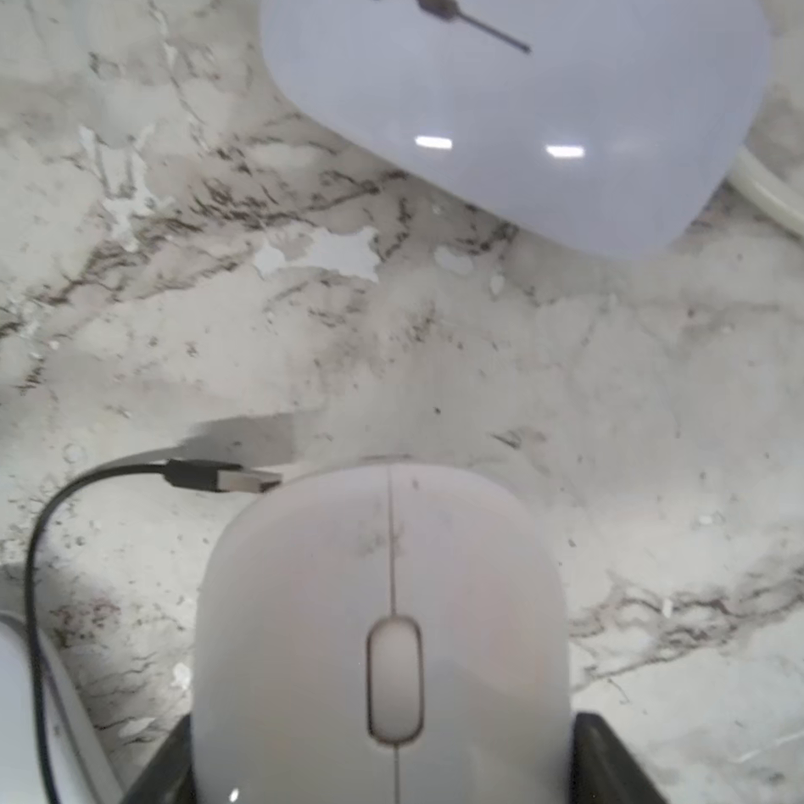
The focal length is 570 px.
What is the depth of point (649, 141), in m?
0.12
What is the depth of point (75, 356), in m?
0.15
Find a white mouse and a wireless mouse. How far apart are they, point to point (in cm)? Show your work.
White mouse: pixel (307, 723), depth ≈ 7.0 cm
Wireless mouse: pixel (544, 65), depth ≈ 11.7 cm
Gap in the image plane ≈ 11.2 cm
Depth gap = 11.7 - 7.0 = 4.7 cm
Straight-line distance = √(gap in the image plane² + depth gap²) = √(11.2² + 4.7²) = 12.1 cm
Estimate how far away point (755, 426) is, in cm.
14.8
